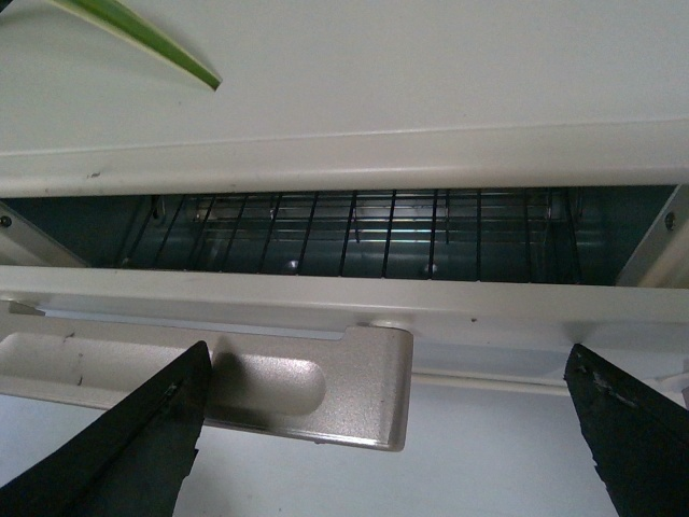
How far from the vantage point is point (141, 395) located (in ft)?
0.260

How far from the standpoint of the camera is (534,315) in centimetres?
9.1

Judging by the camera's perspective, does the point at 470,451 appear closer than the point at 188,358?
No

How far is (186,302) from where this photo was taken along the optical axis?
0.111 metres

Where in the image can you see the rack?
(355, 231)

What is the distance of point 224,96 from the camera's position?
0.370 ft

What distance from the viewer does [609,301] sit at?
9.0 cm

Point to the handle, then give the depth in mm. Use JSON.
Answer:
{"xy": [308, 393], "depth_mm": 94}

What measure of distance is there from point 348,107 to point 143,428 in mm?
81

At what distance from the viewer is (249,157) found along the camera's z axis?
10.6 centimetres

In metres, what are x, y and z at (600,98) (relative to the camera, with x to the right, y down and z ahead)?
(0.054, -0.035, 0.090)

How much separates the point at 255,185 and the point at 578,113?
74 mm

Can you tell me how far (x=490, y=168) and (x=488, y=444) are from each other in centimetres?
19.3

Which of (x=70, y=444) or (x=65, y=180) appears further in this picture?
(x=65, y=180)

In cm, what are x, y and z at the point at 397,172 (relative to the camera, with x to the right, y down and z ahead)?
(1.2, -2.0, 9.5)

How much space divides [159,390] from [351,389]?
0.038 metres

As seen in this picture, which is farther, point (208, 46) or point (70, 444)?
point (208, 46)

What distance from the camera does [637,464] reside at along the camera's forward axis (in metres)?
0.078

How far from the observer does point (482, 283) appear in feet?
0.312
